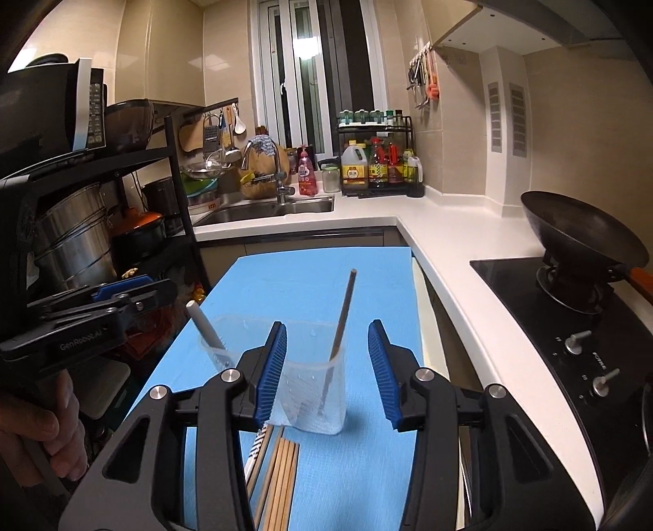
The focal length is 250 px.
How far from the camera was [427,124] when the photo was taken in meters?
0.927

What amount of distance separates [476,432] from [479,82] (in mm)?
1162

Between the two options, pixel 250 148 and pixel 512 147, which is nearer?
pixel 512 147

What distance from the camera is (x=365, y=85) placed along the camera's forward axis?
1170 millimetres

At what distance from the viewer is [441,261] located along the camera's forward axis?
0.533m

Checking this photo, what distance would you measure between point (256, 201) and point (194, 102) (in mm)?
728

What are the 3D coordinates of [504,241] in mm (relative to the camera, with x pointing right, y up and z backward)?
(526, 76, -602)

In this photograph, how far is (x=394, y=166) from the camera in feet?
3.863

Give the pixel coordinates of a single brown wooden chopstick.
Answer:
(343, 315)

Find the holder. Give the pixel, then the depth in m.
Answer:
[314,392], 0.232 m

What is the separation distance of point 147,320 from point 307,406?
76.2 centimetres

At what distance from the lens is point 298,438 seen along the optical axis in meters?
0.268

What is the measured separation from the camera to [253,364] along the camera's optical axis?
8.8cm

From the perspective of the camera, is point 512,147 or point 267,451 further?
point 512,147

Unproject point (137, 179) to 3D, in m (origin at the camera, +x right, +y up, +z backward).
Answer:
(-0.865, 0.400, -0.856)

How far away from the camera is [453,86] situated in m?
0.699

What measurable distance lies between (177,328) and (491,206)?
4.523 ft

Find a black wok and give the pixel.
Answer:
[580, 233]

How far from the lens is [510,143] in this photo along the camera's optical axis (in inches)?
26.05

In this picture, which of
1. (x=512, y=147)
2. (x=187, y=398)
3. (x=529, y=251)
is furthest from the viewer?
(x=512, y=147)
